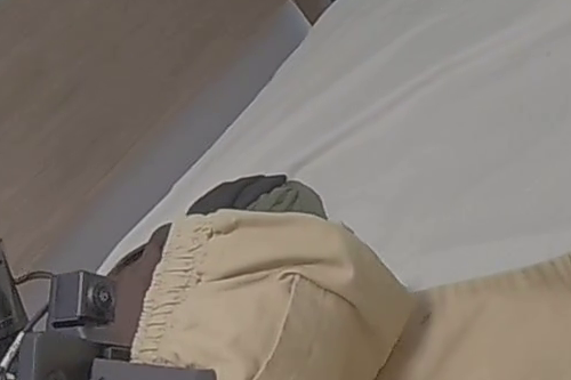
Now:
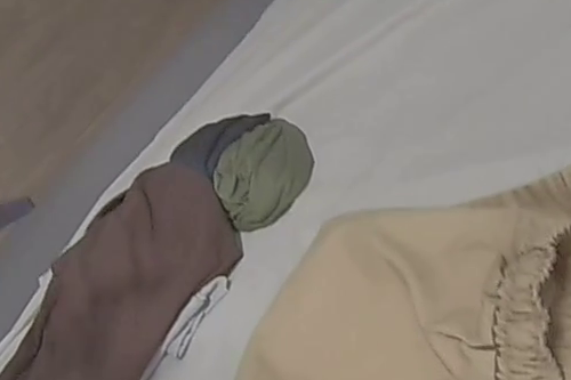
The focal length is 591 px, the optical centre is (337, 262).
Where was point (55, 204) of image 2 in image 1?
[69, 251]
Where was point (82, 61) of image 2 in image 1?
[101, 111]
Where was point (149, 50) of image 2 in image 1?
[166, 102]
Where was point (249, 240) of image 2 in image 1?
hidden
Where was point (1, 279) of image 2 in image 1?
hidden
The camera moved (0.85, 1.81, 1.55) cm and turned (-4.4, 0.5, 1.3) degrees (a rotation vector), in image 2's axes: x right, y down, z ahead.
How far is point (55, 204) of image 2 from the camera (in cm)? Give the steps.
Same point in image 1: (69, 251)
Lens distortion: too large to triangulate
Depth by eye: about 100.1 cm
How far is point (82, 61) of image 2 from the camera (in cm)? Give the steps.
Same point in image 1: (101, 111)
Lens distortion: too large to triangulate
Depth by eye: about 101.8 cm
